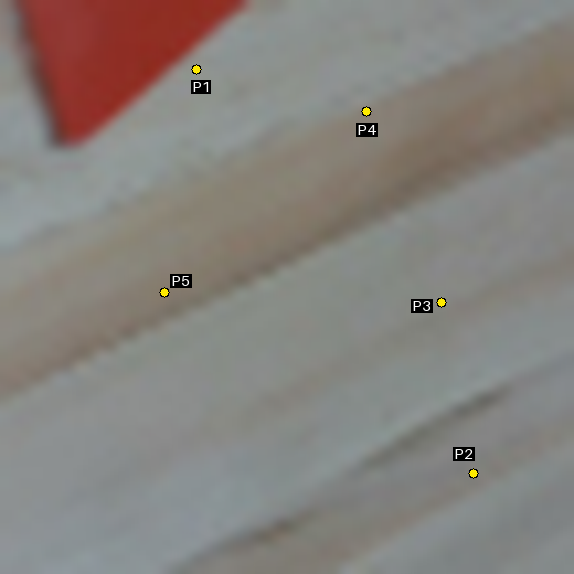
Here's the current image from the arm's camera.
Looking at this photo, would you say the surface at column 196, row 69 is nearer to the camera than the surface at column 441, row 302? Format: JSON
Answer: {"answer": true}
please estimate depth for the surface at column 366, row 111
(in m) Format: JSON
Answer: {"answer_m": 0.405}
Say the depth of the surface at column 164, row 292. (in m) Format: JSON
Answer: {"answer_m": 0.392}
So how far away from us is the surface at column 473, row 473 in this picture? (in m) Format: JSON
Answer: {"answer_m": 0.506}
